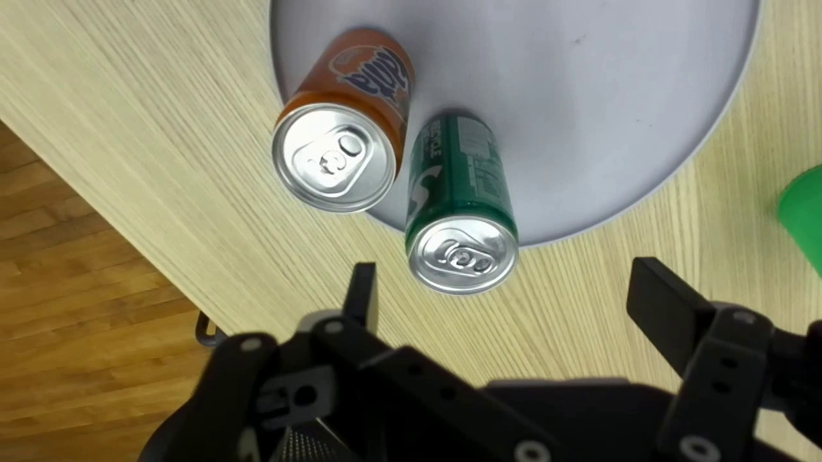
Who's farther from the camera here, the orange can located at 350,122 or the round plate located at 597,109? The round plate
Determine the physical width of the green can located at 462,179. 5.1 cm
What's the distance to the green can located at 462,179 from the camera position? 23.1 cm
